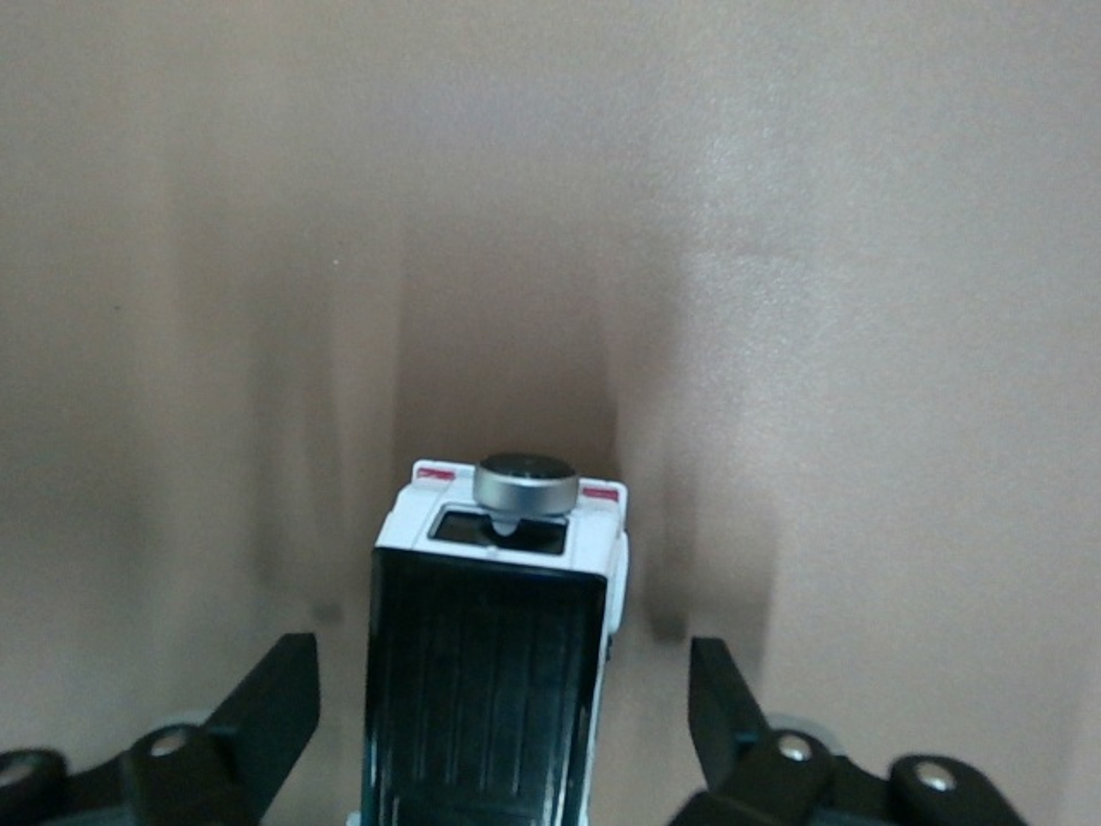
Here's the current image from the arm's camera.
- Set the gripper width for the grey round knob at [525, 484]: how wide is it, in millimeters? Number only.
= 20
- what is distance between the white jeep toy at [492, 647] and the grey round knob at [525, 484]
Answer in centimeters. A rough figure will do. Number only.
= 3
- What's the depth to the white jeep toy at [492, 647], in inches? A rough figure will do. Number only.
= 5
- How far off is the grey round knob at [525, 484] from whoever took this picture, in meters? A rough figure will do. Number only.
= 0.13
